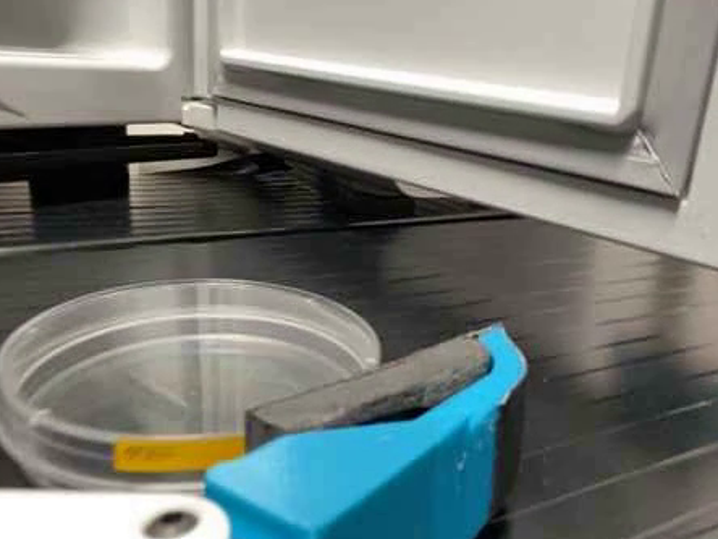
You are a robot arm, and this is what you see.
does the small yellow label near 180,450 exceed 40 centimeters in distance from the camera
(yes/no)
No
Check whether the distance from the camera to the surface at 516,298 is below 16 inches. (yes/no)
Yes
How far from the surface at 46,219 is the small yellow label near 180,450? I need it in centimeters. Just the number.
26.7
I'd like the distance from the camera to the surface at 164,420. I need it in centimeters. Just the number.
18.1
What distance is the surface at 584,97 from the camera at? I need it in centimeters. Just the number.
25.3
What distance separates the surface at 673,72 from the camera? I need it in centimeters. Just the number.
22.9
